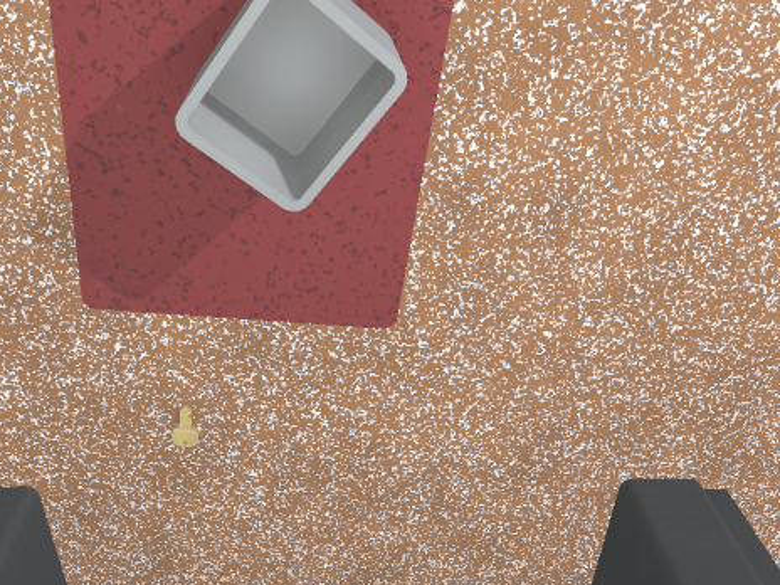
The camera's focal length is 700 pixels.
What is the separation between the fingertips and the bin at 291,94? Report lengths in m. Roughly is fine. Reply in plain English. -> Around 0.37 meters to the bin at 291,94.
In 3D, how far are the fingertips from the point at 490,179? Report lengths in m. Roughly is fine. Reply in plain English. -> Around 0.39 meters to the point at 490,179.
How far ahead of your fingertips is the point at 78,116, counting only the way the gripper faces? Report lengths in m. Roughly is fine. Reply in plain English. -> 0.36 meters along the approach axis.
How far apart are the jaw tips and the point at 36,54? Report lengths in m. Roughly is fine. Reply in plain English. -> Distance is 0.40 meters.
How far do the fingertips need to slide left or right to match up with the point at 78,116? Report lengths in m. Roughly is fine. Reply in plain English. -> 0.15 meters to the left, more or less.
